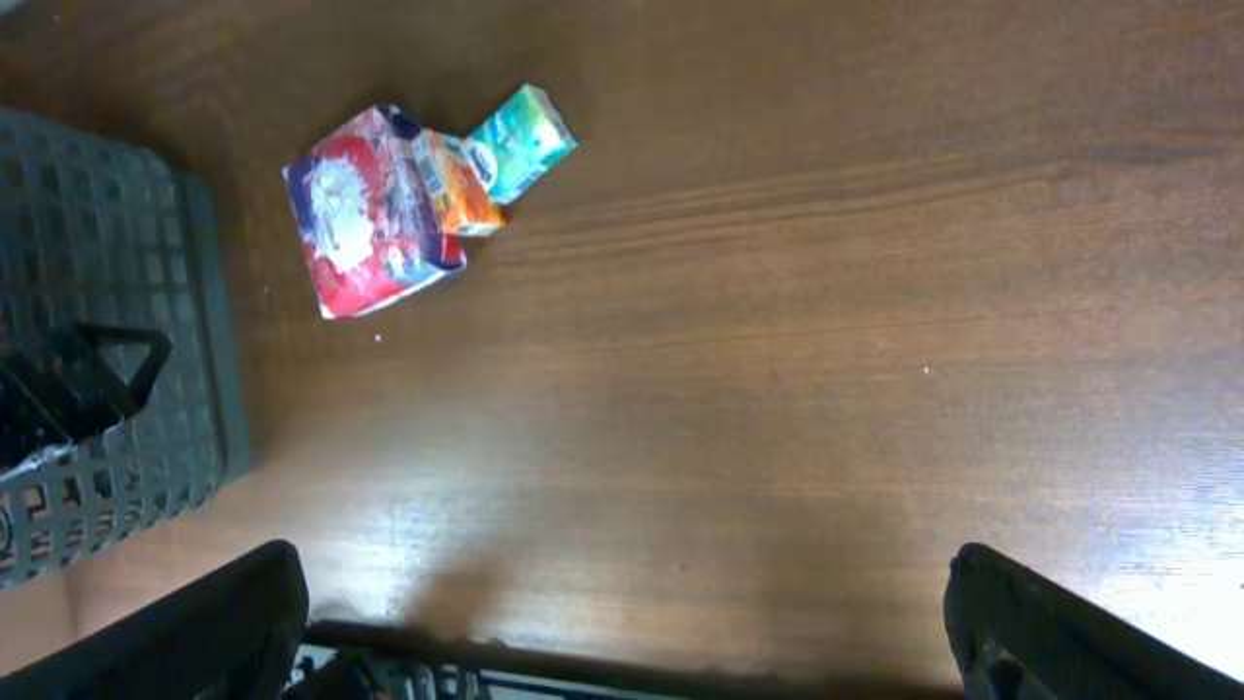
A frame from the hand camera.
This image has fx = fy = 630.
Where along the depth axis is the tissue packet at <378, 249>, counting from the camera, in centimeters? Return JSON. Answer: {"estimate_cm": 48.2}
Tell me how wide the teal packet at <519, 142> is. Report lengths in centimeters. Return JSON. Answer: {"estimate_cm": 7.6}
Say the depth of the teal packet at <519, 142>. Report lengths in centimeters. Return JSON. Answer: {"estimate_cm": 45.2}
